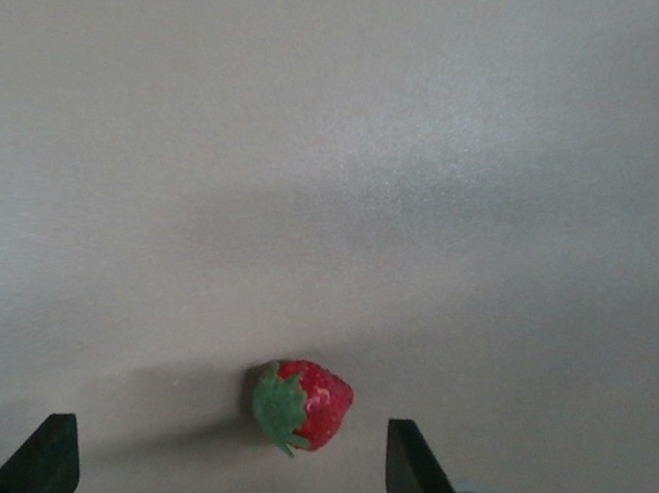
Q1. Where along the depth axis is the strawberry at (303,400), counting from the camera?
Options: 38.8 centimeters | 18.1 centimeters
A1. 18.1 centimeters

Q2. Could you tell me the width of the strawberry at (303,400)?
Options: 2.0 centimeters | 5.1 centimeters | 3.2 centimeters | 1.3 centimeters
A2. 3.2 centimeters

